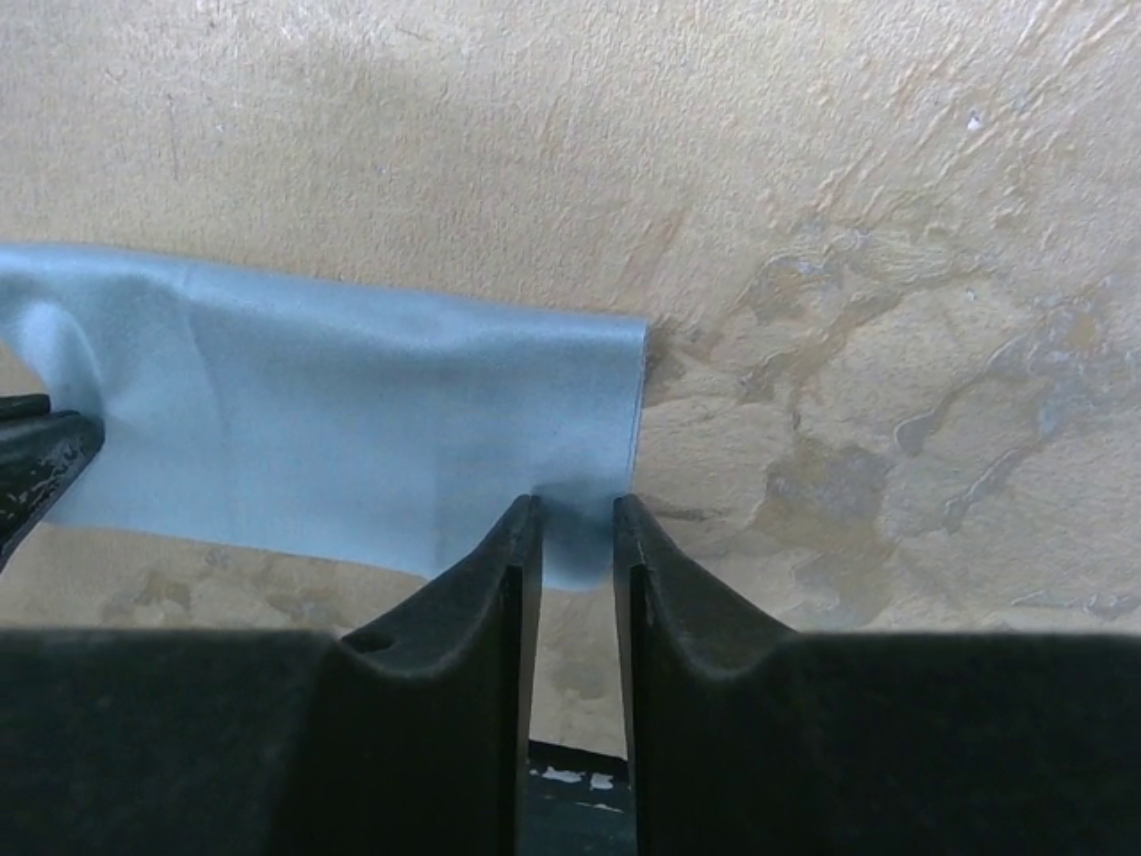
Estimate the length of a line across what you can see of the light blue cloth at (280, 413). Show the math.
Actual size ≈ 12.8 cm
Edge pixels: (45, 383), (632, 460)
Apparent size = sqrt((632 - 45)^2 + (460 - 383)^2) = 592 px
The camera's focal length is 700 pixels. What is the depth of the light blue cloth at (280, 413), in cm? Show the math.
Distance from the camera = focal length * actual size / apparent size = 700 * 12.8 / 592 = 15.1 cm
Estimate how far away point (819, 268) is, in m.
0.13
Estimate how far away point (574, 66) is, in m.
0.12
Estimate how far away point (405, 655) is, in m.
0.04
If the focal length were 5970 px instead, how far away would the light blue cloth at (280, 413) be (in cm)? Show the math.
Distance from the camera = focal length * actual size / apparent size = 5970 * 12.8 / 592 = 129.1 cm
